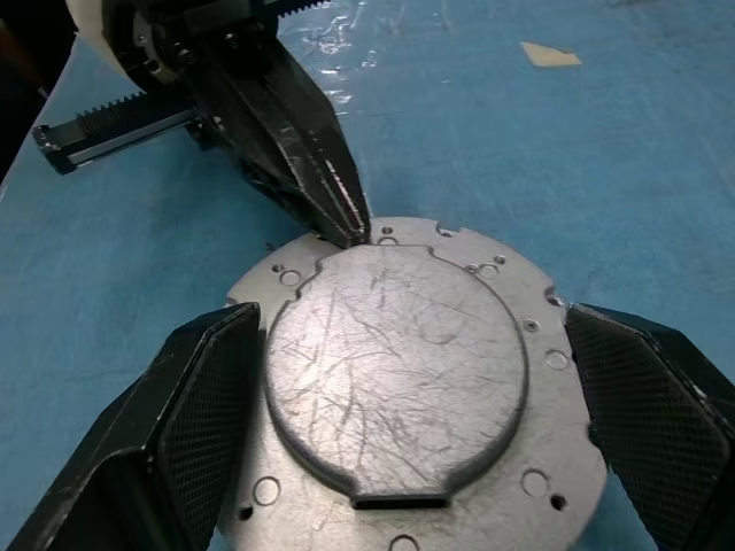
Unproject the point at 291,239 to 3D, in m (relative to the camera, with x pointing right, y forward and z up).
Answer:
(-0.025, 0.161, 0.013)

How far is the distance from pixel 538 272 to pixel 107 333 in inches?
5.08

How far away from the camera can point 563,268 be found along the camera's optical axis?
15.0cm

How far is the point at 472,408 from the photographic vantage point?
0.264 ft

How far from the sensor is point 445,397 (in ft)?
0.269

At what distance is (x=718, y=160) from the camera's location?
17.6cm

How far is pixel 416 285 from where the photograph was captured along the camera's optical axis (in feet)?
0.321

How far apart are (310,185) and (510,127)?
11.9 cm

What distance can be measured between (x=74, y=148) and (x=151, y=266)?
0.045 m

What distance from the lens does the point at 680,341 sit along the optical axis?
0.237ft

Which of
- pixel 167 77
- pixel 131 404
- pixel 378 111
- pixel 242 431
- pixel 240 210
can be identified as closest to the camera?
pixel 131 404

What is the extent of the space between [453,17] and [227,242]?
185 mm

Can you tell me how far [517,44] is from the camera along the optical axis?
0.230 meters

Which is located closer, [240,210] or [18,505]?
[18,505]

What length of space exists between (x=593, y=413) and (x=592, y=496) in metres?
0.015

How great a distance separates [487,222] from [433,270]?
0.072 metres

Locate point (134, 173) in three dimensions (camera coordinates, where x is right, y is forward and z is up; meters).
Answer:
(-0.094, 0.185, 0.042)

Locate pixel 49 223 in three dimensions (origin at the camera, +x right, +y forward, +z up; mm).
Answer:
(-121, 173, 21)

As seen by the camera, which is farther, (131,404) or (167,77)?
(167,77)

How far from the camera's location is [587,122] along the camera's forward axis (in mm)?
192

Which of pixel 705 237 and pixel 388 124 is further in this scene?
pixel 388 124

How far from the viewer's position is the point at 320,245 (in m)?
0.114

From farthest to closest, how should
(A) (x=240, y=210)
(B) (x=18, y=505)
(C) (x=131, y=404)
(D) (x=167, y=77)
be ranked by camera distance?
(A) (x=240, y=210) > (D) (x=167, y=77) > (B) (x=18, y=505) > (C) (x=131, y=404)
